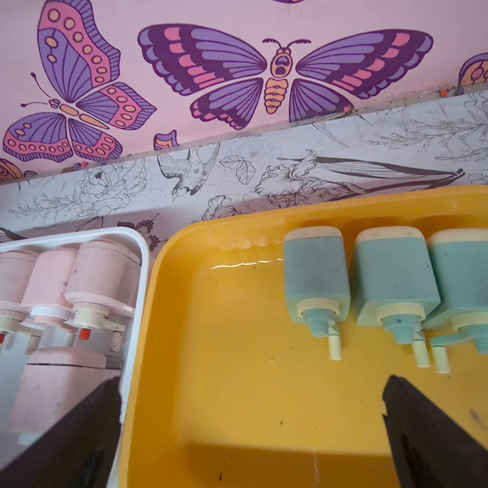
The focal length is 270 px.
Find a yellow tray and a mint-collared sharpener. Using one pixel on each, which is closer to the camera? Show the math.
Yellow tray: at (247, 412), depth ≈ 26.9 cm
Mint-collared sharpener: at (314, 253), depth ≈ 23.7 cm
Depths: 23.7 < 26.9
Closer to the camera: mint-collared sharpener
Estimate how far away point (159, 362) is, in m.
0.260
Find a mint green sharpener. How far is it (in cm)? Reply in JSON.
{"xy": [485, 300], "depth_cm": 19.3}
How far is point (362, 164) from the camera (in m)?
0.364
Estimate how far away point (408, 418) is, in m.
0.084
